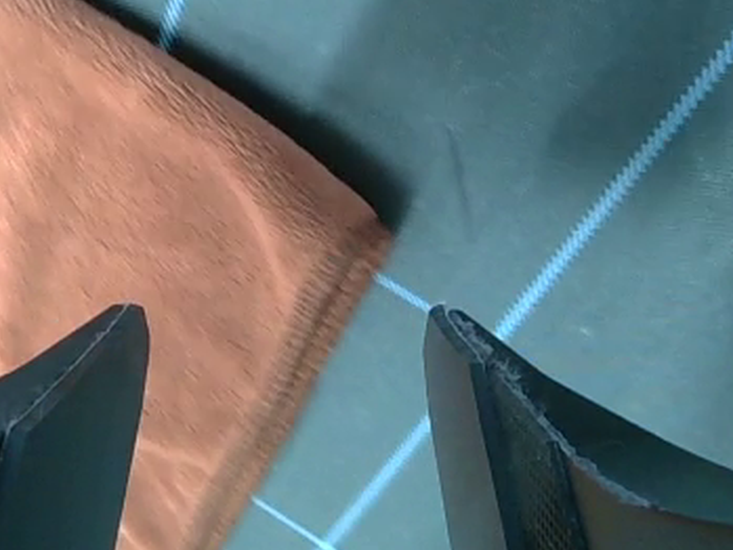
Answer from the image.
Work out which of the spot at [484, 506] and the spot at [402, 292] is closer to the camera.
The spot at [484, 506].
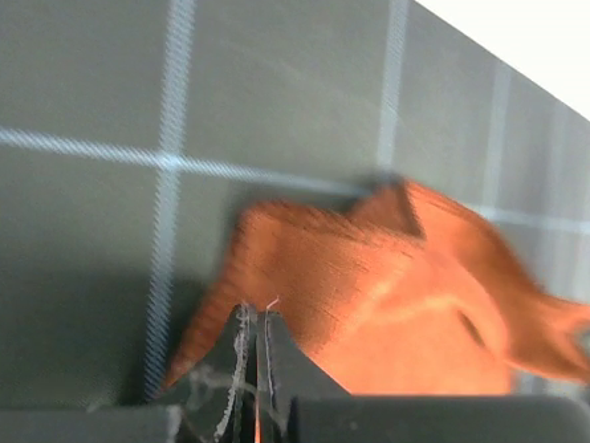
Work out which of the spot at [515, 192] and the spot at [390, 72] is closer to the camera.
The spot at [390, 72].
